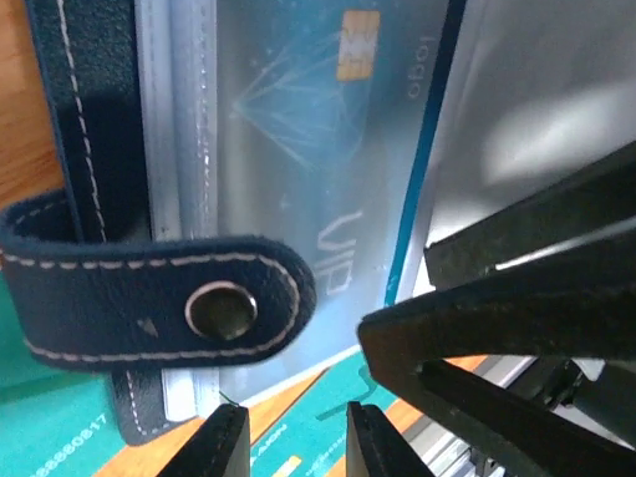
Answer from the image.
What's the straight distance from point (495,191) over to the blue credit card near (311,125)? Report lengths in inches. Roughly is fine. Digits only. 3
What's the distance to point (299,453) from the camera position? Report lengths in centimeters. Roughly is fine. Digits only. 16
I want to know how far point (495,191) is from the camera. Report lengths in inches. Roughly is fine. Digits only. 6
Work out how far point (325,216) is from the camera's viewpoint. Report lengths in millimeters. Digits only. 98
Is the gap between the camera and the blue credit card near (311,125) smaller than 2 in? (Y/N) N.
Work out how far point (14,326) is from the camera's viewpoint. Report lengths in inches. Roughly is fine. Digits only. 3
